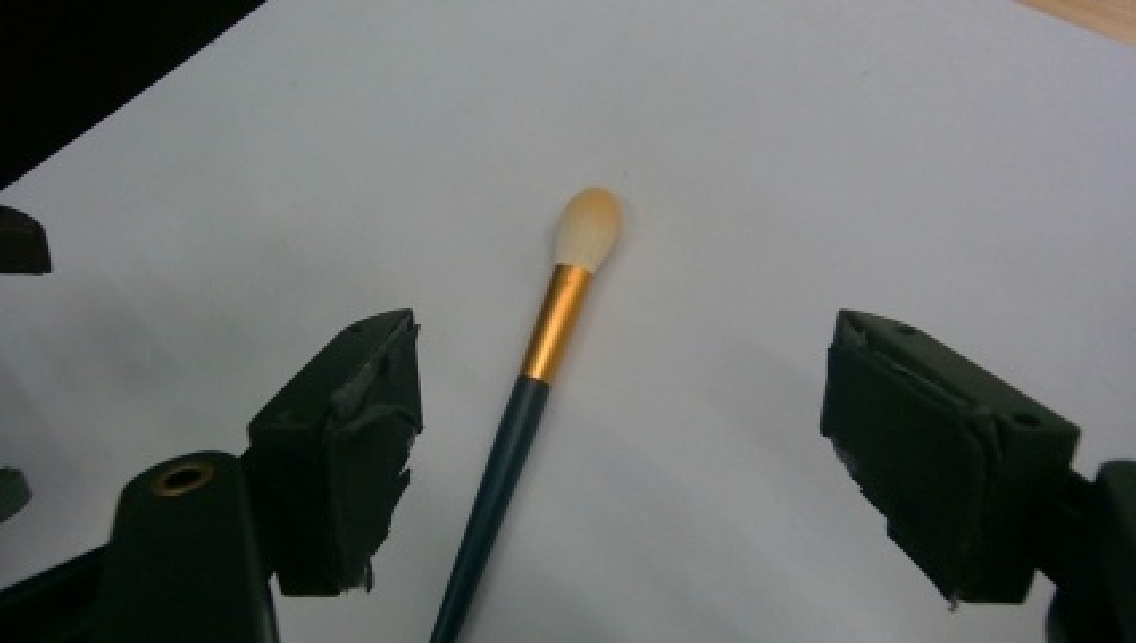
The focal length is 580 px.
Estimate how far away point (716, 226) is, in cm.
23.0
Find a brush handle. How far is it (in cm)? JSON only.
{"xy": [531, 389], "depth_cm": 20.4}
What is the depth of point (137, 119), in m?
0.31
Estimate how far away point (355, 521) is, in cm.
7.3
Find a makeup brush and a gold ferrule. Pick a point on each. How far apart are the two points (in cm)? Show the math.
Makeup brush: pixel (590, 221), depth ≈ 22.4 cm
Gold ferrule: pixel (569, 279), depth ≈ 21.9 cm
Difference across the image ≈ 2.4 cm
Depth difference = 22.4 − 21.9 = 0.5 cm
Total distance = √(difference across the image² + depth difference²) = √(2.4² + 0.5²) = 2.5 cm
